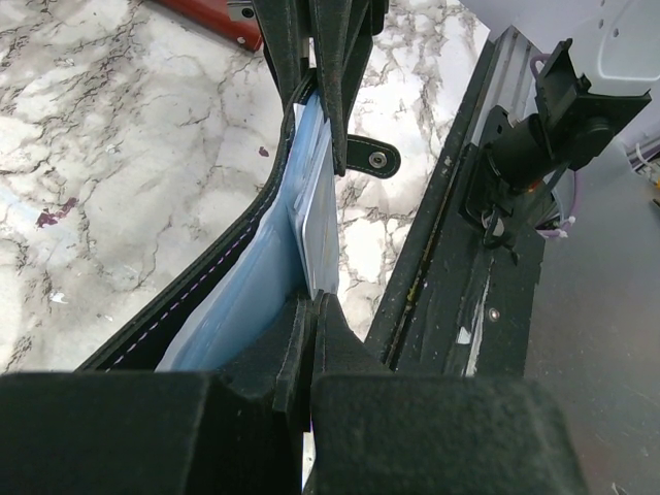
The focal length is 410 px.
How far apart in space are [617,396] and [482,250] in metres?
0.211

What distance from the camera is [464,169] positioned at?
0.432 meters

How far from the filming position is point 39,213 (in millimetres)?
226

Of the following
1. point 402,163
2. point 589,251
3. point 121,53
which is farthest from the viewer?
point 589,251

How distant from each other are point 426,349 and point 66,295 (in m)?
0.249

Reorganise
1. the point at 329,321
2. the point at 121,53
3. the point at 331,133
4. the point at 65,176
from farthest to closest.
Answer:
the point at 121,53 → the point at 65,176 → the point at 331,133 → the point at 329,321

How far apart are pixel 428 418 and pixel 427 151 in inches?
16.18

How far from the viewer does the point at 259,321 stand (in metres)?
0.108

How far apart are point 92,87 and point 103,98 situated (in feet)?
0.033

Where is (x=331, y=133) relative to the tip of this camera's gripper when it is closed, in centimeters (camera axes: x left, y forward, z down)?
(-0.6, 1.6, -6.7)

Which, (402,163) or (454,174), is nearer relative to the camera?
(402,163)

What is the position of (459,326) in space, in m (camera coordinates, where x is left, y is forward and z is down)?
(-0.108, 0.347, 0.063)

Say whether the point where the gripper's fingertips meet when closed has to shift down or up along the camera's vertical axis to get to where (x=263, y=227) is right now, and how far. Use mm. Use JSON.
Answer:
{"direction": "up", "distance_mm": 25}

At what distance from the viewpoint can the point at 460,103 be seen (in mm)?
479

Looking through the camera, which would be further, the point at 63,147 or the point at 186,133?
the point at 186,133

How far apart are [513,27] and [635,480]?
24.00 inches

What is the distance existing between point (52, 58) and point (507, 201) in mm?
411

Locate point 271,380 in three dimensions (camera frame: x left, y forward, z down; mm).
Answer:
(11, 72, 23)

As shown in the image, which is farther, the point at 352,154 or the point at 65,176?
the point at 65,176

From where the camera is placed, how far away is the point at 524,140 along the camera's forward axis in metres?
0.401

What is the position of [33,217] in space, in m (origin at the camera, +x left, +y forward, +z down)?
(0.168, 0.224, -0.020)

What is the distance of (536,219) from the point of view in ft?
1.497

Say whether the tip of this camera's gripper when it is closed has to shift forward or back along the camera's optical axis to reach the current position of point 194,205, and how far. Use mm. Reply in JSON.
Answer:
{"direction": "forward", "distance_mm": 123}

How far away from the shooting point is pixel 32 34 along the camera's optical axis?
0.262 metres

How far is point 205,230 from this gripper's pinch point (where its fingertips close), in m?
0.148

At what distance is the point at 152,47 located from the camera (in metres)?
0.302

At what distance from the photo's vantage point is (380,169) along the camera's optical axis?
0.221 m
